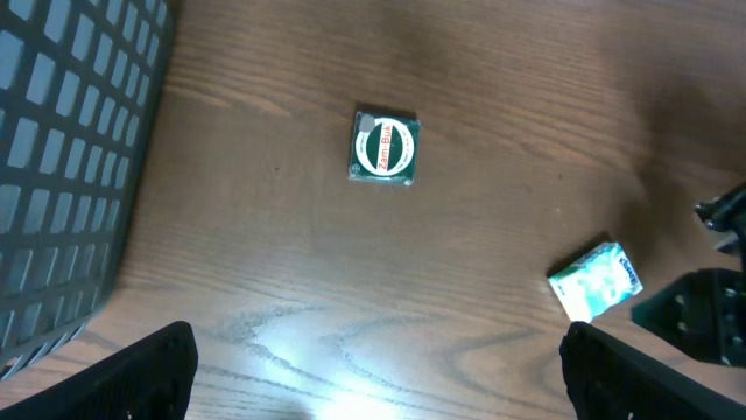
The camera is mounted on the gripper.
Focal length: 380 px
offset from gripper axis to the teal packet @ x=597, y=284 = 8 inches right, 6 inches down
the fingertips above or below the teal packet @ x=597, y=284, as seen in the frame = below
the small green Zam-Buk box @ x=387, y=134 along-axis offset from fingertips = 11 inches
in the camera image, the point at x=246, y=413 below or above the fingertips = below
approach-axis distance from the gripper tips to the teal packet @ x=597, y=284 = 9 inches
